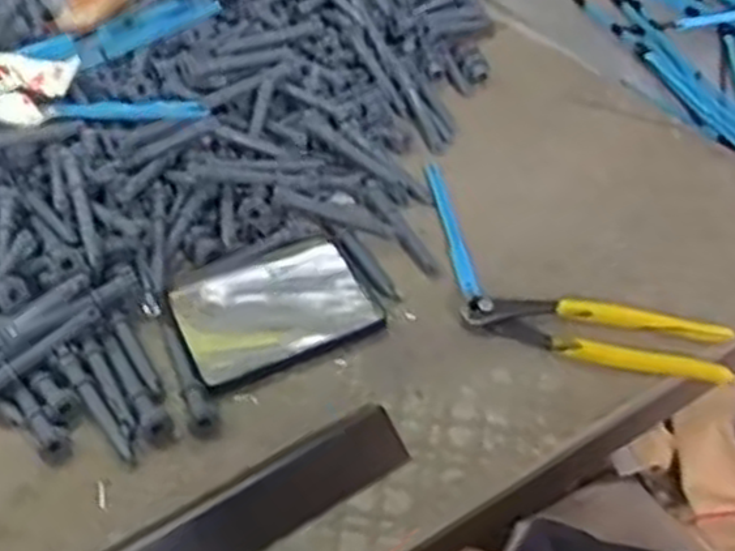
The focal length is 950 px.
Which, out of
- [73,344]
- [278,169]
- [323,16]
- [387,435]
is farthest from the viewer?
[323,16]

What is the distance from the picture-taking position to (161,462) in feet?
1.817

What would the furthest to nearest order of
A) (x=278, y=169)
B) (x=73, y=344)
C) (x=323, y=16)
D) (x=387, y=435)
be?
(x=323, y=16) → (x=278, y=169) → (x=73, y=344) → (x=387, y=435)

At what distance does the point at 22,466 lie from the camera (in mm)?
558

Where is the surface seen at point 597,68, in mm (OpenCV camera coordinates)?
(197, -178, 822)

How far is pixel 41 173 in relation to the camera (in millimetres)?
691

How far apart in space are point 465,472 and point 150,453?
0.186 meters

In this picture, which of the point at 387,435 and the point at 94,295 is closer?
the point at 387,435

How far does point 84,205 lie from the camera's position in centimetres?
65.7

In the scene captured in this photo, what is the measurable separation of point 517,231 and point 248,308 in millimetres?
201

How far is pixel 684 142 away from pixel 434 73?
0.211 m

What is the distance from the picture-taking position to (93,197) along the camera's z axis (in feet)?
2.182

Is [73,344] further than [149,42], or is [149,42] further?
[149,42]

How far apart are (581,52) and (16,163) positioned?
0.483 m

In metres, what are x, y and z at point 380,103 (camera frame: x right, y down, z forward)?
(0.010, -0.137, 0.762)

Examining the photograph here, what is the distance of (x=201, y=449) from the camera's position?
560 millimetres

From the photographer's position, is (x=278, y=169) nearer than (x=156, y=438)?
No

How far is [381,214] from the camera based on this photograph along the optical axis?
2.276 feet

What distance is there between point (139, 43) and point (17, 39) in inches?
4.44

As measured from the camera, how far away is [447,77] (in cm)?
80.6

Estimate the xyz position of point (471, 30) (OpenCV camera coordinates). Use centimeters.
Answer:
(9.4, -22.0, 85.9)

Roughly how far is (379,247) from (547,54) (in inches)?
11.55

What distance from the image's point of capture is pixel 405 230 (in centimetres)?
67.8
